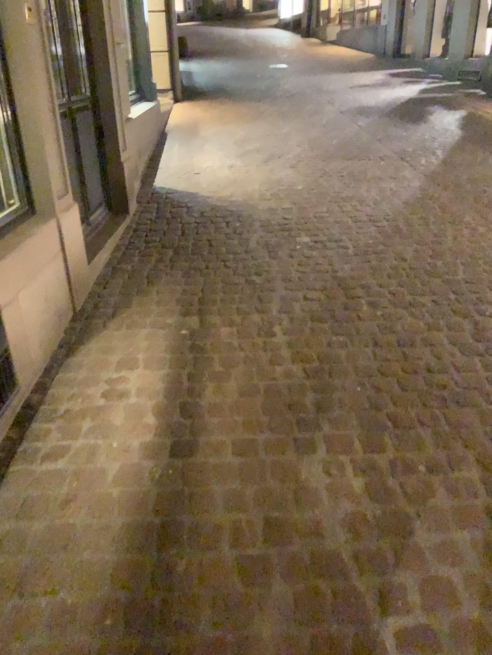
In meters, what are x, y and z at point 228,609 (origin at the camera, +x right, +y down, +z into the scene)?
(-0.04, 0.70, 1.32)

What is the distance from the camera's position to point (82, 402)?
2.02 m

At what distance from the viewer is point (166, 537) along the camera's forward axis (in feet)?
4.91

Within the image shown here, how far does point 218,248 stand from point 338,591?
228 cm

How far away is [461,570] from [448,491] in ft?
0.89

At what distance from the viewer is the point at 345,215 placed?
12.5 ft

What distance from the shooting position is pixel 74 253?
8.20ft

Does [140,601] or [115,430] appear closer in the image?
[140,601]

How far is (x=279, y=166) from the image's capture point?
4852 millimetres

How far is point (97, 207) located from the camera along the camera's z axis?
3.33m

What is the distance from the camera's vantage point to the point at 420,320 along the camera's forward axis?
8.23 feet

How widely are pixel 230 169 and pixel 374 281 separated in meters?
2.36

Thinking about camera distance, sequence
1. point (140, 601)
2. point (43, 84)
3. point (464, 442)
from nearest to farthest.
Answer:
point (140, 601), point (464, 442), point (43, 84)

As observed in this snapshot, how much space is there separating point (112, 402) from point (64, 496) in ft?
1.51

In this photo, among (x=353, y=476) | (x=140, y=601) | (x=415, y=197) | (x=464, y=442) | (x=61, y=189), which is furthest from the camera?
(x=415, y=197)

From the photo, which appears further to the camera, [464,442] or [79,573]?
[464,442]

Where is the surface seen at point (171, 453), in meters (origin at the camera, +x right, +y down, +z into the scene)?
(-0.24, 0.44, 1.78)

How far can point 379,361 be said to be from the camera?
2230 mm

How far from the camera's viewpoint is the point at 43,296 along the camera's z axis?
2.17 meters

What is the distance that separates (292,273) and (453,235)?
119 centimetres

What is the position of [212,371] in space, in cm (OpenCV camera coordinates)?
(-13, 20, 219)

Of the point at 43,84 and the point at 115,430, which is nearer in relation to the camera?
the point at 115,430

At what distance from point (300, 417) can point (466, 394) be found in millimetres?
639
